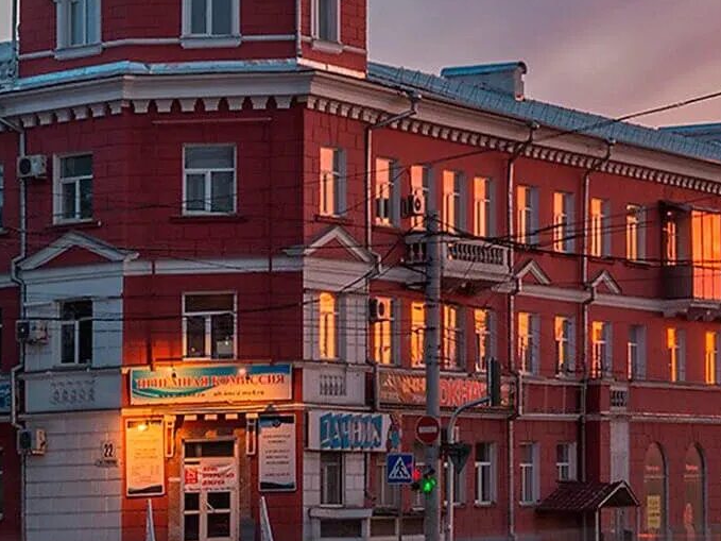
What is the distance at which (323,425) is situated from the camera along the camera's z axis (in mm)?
49372

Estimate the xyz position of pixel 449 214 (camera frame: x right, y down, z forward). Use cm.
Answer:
(199, -126, 5451)

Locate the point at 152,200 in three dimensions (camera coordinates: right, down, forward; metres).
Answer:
(-4.28, -1.44, 49.81)

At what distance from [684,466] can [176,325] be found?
1907cm

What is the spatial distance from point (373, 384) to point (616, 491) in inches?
350

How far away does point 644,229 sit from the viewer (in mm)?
62770

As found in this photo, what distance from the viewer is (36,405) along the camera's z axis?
165 feet

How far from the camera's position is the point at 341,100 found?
50.4 meters

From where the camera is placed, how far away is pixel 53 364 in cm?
5054

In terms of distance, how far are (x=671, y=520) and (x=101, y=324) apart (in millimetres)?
18982

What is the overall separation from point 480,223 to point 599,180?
5748 millimetres

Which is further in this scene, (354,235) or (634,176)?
(634,176)

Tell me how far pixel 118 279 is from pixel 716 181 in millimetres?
21417

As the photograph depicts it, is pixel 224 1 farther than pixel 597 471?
No

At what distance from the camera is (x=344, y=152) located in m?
51.2

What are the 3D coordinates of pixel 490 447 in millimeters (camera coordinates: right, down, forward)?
(2924, 4016, 55673)

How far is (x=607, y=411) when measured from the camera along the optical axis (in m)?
59.7

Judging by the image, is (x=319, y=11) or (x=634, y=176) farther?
(x=634, y=176)

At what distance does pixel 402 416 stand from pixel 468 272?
3.41 meters

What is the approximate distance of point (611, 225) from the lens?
6132 centimetres

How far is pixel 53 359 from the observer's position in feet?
166
